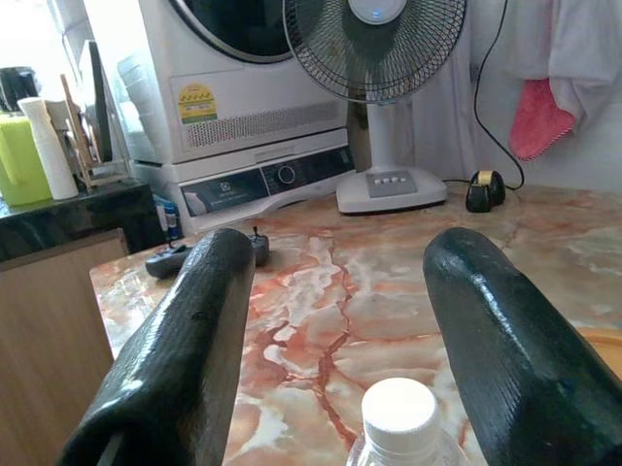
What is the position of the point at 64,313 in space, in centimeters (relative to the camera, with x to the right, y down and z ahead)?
(-62.8, 20.1, 96.1)

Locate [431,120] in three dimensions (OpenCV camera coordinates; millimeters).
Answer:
(299, -291, 1019)

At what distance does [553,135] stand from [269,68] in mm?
688

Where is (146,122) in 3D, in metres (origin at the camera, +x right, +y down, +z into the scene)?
(-0.449, -0.288, 1.021)

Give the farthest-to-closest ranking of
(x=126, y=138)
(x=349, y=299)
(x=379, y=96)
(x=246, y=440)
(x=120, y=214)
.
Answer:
(x=126, y=138) > (x=120, y=214) > (x=379, y=96) > (x=349, y=299) > (x=246, y=440)

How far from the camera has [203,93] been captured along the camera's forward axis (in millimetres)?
936

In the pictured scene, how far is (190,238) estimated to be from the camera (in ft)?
2.81

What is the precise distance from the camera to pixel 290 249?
702mm

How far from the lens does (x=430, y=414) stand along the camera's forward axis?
14.5 centimetres

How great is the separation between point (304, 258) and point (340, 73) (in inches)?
16.01

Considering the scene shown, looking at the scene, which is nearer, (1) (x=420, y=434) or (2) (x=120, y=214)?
(1) (x=420, y=434)

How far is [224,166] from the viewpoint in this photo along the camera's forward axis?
1024mm

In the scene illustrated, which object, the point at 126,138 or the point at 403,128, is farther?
the point at 126,138

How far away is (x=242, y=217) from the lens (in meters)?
1.03

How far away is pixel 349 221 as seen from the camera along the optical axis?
80.7 cm

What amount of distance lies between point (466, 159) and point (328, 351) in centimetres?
73.8

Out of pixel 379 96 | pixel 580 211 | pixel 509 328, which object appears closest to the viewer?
pixel 509 328

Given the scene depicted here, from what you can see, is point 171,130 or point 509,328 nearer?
point 509,328

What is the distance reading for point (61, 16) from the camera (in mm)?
1217

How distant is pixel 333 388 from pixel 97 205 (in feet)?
2.80

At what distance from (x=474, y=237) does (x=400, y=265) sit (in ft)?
1.59

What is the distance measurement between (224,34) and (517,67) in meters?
0.67

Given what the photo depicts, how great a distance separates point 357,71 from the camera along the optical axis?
2.678 feet
